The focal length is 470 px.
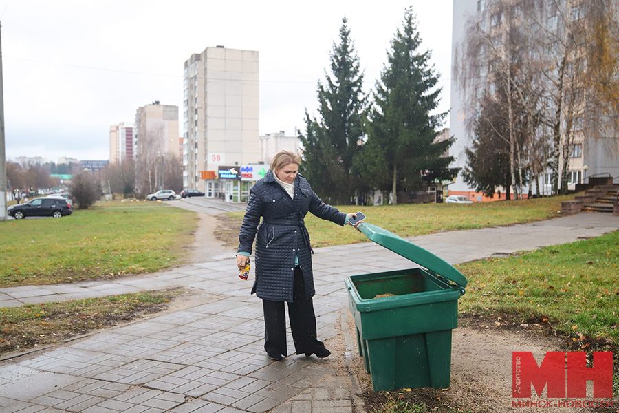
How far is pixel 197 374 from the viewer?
4.01 m

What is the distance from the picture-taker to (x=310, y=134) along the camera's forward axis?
4009 centimetres

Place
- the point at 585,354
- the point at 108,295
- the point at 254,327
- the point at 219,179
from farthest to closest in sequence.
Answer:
the point at 219,179 > the point at 108,295 > the point at 254,327 > the point at 585,354

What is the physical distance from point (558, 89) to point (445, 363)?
2689 cm

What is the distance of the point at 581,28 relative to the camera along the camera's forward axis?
23766 mm

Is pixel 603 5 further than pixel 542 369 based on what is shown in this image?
Yes

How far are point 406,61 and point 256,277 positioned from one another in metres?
33.7

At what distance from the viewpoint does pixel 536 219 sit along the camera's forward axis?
19062 millimetres

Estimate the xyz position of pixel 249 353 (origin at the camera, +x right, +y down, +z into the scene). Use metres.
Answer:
(-0.58, 1.41, 4.54)

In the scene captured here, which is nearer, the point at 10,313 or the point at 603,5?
the point at 10,313

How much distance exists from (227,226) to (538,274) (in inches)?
618

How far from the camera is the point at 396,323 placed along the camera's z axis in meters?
3.25

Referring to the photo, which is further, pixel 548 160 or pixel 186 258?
pixel 548 160

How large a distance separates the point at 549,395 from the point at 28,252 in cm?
1229

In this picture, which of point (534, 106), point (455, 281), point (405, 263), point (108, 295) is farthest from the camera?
point (534, 106)

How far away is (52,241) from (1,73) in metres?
14.8

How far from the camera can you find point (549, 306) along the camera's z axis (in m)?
5.29

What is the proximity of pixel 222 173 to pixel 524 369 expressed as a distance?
4907cm

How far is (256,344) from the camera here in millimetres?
4844

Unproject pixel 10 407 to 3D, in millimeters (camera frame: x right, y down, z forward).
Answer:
(-2152, 1449, 3414)

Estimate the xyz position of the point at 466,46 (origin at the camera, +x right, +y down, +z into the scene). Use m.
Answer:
(9.65, -9.82, 29.11)

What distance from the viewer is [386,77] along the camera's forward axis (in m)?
35.5

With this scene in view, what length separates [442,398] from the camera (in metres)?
3.34
